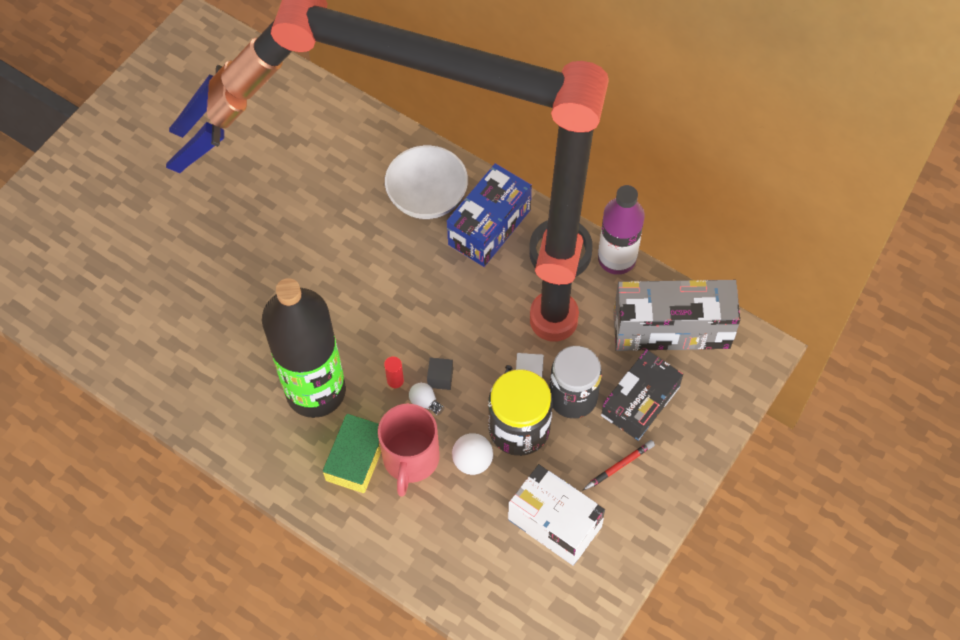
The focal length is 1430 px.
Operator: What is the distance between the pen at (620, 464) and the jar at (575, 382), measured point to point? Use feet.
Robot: It's about 0.5 feet.
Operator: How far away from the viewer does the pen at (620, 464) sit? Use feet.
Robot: It's 6.6 feet away.
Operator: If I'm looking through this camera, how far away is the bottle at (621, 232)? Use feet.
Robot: Estimated at 6.7 feet.
